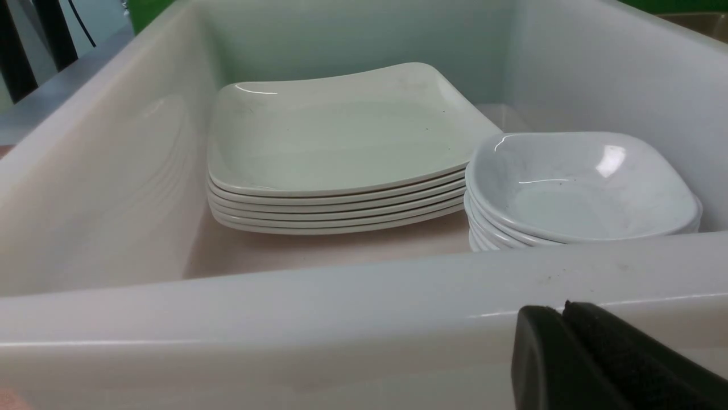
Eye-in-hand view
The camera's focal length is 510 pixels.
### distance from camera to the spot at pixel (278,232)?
About 14.7 in.

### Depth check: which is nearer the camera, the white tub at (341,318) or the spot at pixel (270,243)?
The white tub at (341,318).

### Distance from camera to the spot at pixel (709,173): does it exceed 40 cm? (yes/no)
No.

